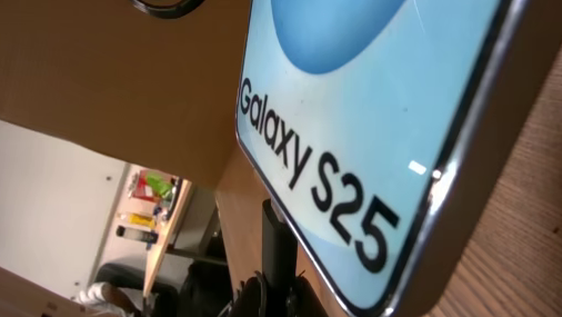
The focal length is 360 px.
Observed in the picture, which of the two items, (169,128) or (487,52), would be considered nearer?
(487,52)

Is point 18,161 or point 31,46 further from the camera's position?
point 18,161

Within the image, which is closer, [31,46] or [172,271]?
[31,46]

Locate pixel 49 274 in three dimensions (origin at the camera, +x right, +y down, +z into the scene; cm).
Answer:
(-137.6, 68.7, 211.5)

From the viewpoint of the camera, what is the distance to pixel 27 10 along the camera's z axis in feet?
2.12

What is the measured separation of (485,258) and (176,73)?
25.57 inches

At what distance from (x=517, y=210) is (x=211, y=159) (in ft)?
2.19

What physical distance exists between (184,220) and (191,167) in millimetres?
1354

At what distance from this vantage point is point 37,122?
716 millimetres

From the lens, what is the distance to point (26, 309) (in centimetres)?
25.0

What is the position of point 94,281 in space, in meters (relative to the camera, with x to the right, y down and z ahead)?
(-1.110, 0.736, 2.129)

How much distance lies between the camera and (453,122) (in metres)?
0.03

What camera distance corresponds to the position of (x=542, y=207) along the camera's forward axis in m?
0.18

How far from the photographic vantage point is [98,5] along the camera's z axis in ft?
2.15

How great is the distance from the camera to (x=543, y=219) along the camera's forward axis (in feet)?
0.58

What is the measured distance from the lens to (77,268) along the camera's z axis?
2.13m

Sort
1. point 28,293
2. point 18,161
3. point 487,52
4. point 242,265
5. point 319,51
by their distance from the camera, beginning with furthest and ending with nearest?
point 18,161 → point 242,265 → point 28,293 → point 319,51 → point 487,52

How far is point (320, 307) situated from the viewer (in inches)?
2.92

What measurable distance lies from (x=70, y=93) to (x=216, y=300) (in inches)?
62.10

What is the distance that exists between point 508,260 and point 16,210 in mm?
2454

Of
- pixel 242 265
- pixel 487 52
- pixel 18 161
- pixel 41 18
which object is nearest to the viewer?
pixel 487 52

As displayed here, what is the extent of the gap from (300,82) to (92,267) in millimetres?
2467

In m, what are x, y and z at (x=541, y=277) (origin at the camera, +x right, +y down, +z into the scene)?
(0.125, 0.057, 0.171)
